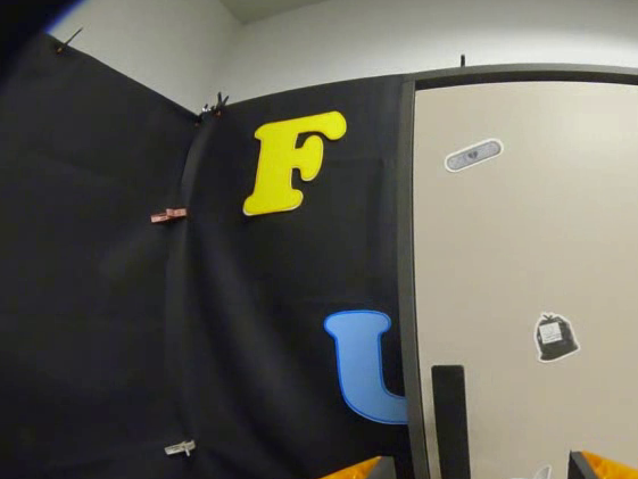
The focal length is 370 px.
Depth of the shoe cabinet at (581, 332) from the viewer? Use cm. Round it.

28

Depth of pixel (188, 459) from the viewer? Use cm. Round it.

84

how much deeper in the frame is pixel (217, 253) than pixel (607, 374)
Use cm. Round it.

72

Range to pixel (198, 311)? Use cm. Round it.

97

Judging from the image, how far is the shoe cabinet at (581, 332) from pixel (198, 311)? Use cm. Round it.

91

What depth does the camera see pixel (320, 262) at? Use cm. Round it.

87

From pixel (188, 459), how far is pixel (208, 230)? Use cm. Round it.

71

